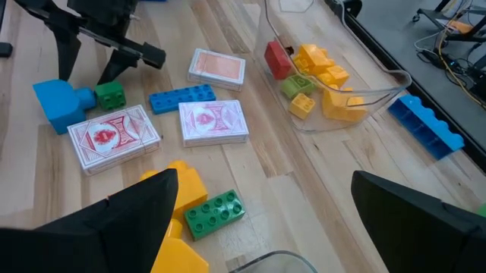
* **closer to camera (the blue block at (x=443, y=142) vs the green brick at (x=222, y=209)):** green brick
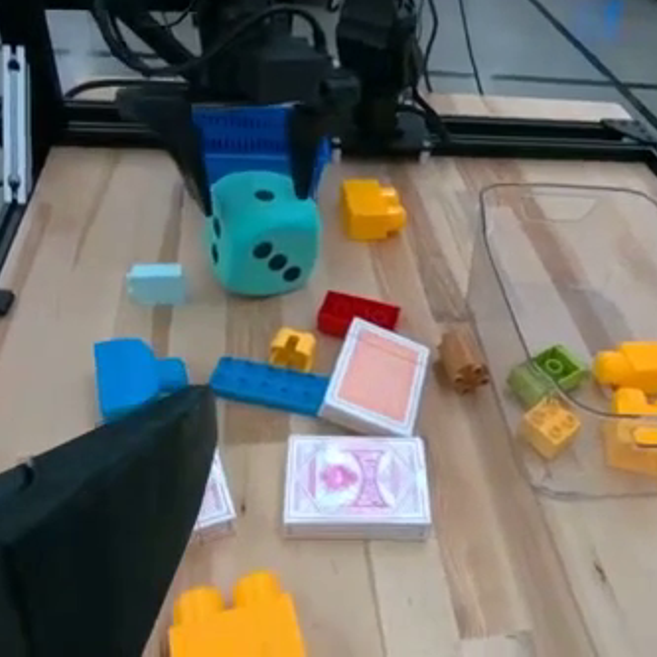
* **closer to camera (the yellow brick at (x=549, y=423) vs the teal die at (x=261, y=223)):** yellow brick
